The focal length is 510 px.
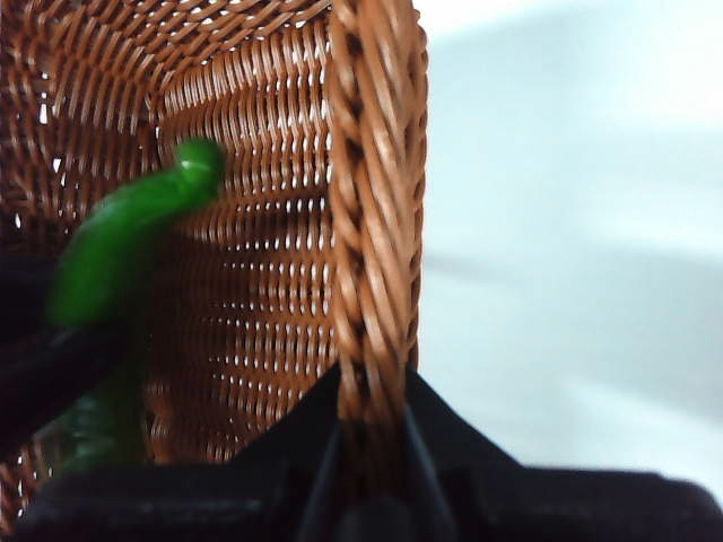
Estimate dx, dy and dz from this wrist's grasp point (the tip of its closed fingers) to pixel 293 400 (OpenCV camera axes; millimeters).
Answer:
(-30, 19, 67)

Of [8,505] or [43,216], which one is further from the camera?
[43,216]

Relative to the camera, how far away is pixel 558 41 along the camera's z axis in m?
0.301

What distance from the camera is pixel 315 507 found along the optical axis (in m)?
0.077

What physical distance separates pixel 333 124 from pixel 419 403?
58 millimetres

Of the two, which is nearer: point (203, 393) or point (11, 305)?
point (11, 305)

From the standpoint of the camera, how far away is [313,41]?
0.183 meters

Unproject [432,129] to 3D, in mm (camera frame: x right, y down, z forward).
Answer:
(40, -92, 333)

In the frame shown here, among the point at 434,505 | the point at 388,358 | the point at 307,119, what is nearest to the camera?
the point at 434,505

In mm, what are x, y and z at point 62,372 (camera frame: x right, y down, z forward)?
(-100, 34, 167)

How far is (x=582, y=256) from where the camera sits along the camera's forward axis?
0.267 metres

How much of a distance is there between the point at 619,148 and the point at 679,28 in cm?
7.0

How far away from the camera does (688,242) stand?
0.244 metres

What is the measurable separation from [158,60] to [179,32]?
25mm

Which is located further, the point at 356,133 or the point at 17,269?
the point at 17,269

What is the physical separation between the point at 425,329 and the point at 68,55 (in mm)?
224

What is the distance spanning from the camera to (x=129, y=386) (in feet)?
0.658

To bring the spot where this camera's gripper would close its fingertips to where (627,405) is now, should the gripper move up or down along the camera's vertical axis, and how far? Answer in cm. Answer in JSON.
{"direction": "down", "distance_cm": 3.5}

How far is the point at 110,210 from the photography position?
184mm

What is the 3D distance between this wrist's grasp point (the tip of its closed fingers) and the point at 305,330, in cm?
7.1

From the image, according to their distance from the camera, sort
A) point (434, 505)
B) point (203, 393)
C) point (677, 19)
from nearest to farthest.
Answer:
point (434, 505) → point (203, 393) → point (677, 19)

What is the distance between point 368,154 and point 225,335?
140 millimetres

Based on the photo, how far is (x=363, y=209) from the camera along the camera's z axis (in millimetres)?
99

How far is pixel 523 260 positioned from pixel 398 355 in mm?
199

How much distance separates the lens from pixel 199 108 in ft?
0.727

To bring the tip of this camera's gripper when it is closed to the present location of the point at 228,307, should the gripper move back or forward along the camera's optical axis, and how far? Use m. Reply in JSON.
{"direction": "forward", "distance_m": 0.090}

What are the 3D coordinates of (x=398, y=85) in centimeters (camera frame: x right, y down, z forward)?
(0.5, -3.5, 9.8)
